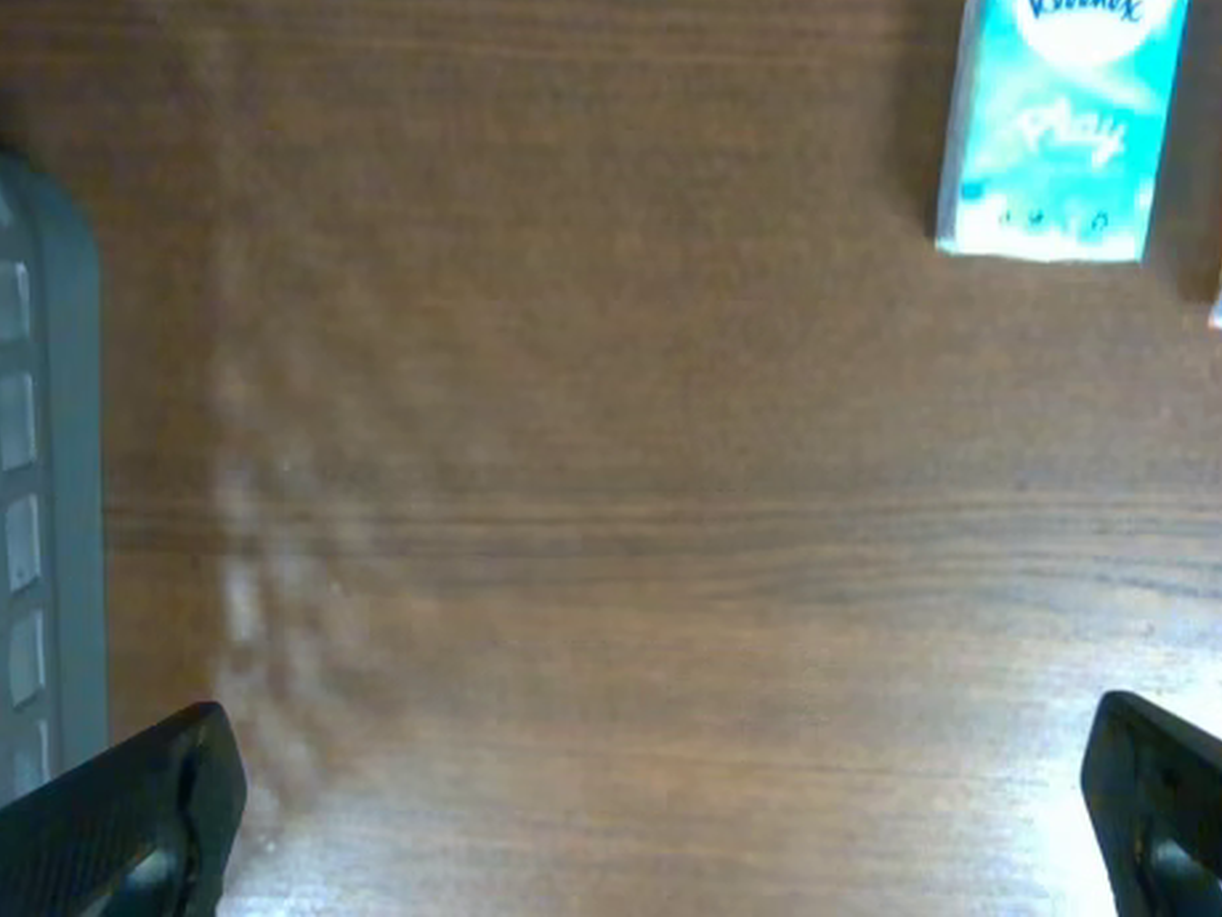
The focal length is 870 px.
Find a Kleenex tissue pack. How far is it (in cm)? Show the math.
Pixel: (1071, 25)
Opposite edges: (955, 95), (1163, 124)
Size in pixels = sqrt((1163 - 955)**2 + (124 - 95)**2) = 210 px
Actual size ~ 5.5 cm
Depth = focal length * actual size / size in pixels = 870 * 5.5 / 210 = 22.8 cm
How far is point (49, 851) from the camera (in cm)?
6.7
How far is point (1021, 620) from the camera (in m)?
0.285
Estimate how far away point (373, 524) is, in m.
0.298
